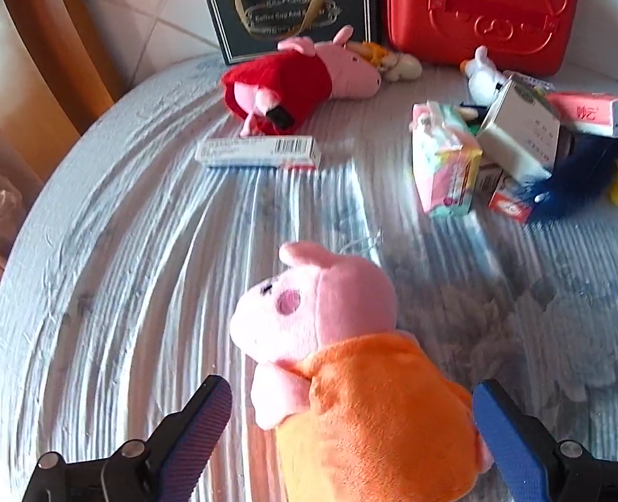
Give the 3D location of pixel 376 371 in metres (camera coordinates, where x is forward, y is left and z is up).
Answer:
(0.158, -0.034, -0.061)

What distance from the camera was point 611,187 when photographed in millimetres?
259

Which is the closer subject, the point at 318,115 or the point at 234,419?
the point at 234,419

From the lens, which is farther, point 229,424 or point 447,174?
point 447,174

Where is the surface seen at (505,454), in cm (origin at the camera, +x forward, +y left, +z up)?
(7.1, -5.7, -5.9)

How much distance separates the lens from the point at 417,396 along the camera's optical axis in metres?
0.145

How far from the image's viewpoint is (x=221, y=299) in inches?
11.15

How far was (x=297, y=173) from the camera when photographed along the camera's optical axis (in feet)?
1.143

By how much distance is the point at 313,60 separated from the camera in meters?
0.355

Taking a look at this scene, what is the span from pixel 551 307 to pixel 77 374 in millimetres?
463

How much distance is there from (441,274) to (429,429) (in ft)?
0.503

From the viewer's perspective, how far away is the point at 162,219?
1.152ft

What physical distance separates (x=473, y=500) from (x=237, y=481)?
174 millimetres

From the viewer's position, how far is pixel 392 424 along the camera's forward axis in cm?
13.5

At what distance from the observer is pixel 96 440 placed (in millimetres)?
230

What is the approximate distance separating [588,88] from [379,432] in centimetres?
69.5

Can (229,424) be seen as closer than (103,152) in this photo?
Yes
